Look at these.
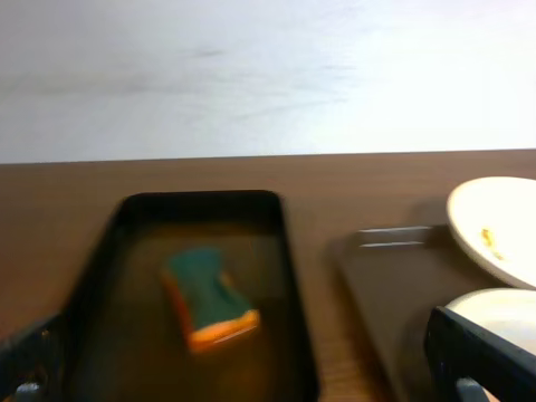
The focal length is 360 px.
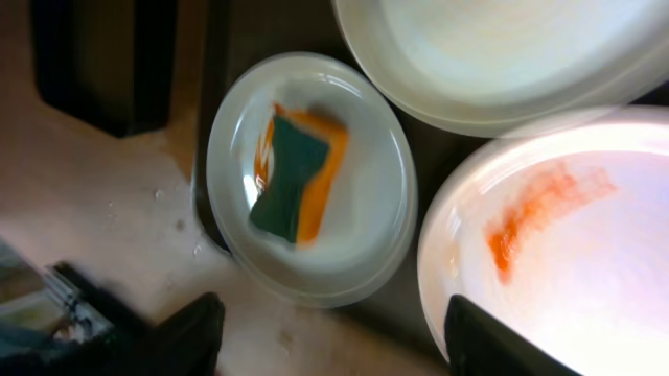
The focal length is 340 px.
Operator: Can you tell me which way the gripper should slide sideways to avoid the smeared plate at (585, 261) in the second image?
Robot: left
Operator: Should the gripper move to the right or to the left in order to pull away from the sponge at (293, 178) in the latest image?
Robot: right
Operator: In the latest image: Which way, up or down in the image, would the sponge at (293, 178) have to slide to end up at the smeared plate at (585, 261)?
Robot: down
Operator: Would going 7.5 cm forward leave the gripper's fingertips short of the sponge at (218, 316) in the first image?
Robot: yes
